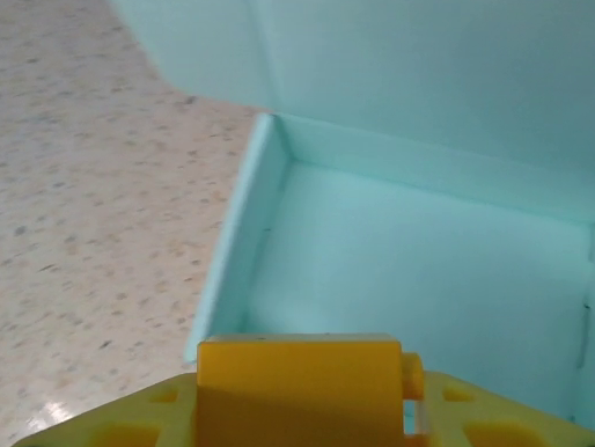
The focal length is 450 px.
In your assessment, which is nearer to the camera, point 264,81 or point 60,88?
point 264,81

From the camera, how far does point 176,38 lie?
137 millimetres

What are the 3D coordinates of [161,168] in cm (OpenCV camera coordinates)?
(-6.7, -2.7, 22.5)

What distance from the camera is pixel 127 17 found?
128 millimetres

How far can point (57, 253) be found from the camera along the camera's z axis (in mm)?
217

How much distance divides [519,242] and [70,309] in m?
0.21

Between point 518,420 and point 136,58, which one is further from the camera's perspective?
point 136,58

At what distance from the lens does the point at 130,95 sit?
0.24 meters

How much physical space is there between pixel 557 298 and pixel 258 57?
0.16 metres

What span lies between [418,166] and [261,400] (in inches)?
5.58

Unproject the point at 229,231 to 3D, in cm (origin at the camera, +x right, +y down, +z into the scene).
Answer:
(-2.5, 0.3, 16.8)

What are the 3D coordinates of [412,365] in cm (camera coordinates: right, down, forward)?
(2.2, 2.7, 8.4)

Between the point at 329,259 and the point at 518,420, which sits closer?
the point at 518,420

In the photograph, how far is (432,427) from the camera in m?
0.07

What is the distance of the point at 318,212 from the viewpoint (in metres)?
0.21

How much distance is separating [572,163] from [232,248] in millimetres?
124

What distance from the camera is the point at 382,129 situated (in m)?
0.17

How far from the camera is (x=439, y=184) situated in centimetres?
20.3

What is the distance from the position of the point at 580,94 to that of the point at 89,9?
25.1 centimetres

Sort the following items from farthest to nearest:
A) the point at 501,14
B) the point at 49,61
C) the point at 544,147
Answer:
the point at 49,61 > the point at 544,147 > the point at 501,14

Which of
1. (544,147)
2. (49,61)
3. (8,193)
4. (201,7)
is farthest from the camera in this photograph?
(49,61)

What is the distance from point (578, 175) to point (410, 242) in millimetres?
71

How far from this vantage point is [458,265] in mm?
198
